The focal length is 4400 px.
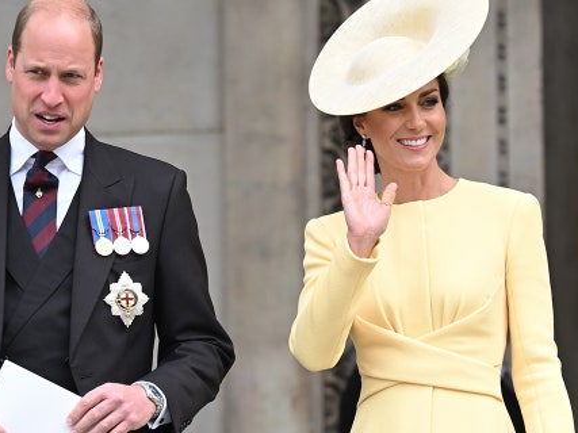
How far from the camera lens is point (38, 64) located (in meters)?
10.1

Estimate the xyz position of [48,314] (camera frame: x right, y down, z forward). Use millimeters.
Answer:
(-555, 226, 10128)

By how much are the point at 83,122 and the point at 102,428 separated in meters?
0.91

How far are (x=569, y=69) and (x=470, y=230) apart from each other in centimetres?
865

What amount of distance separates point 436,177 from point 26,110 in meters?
1.19

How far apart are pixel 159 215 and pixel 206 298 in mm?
234

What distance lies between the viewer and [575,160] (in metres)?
19.4

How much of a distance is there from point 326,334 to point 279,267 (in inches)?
267

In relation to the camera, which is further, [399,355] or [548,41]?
[548,41]

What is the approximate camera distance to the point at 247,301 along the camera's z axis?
56.3 ft

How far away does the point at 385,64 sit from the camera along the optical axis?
10.8m

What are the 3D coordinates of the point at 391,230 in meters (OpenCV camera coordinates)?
(0.25, 0.03, 10.82)

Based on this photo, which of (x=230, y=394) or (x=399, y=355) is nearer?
(x=399, y=355)

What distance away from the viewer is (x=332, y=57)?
1110cm

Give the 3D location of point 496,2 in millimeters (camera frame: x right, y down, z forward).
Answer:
(819, -848, 17384)

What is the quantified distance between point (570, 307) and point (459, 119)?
210 centimetres

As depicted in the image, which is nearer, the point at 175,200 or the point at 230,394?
the point at 175,200

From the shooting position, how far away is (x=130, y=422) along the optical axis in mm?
9833

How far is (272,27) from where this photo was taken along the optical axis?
17188 millimetres

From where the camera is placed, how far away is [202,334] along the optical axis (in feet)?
34.3

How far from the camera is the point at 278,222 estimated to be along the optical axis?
17.2 m
